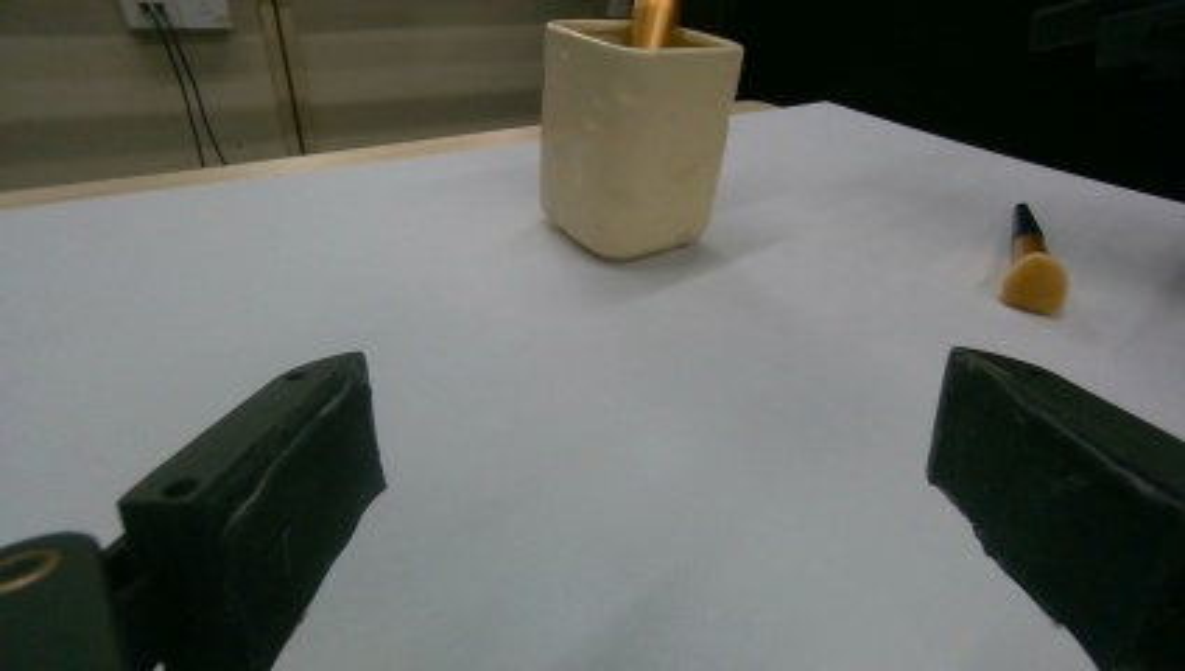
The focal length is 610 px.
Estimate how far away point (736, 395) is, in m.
0.246
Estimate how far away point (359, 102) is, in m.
1.445
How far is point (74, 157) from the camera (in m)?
1.137
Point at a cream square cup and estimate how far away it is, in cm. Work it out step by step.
Location: (635, 102)
Edges: (634, 256), (643, 53)
Size in the image = sqrt((643 - 634)^2 + (256 - 53)^2) = 203 px
Actual size: about 10.1 cm
Distance from the camera = focal length * actual size / size in the image = 610 * 10.1 / 203 = 30.3 cm
